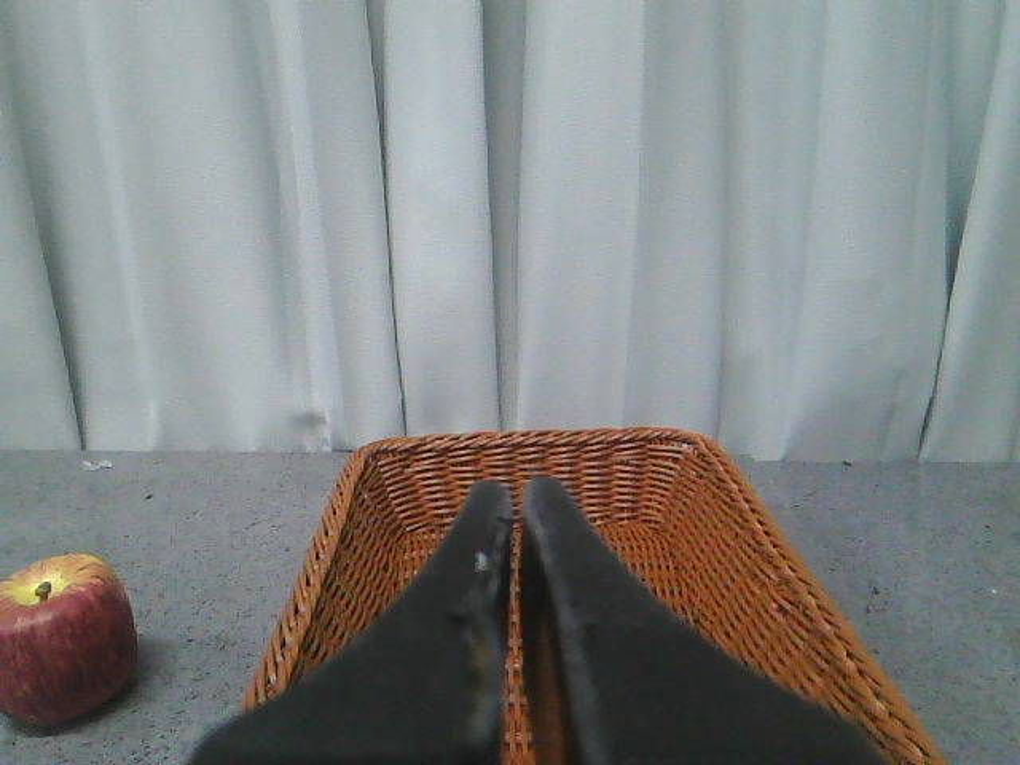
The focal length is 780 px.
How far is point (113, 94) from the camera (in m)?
0.584
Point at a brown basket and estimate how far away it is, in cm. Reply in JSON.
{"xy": [663, 494], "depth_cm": 52.4}
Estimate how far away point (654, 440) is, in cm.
52.9
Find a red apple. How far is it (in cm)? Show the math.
Position in the image: (69, 638)
Opposite edges: (68, 555), (68, 719)
Apparent size = 719 - 555 = 164 px
True size ≈ 7.5 cm
Distance from the camera = focal length × true size / apparent size = 780 × 7.5 / 164 = 35.7 cm
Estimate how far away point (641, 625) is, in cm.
7.2
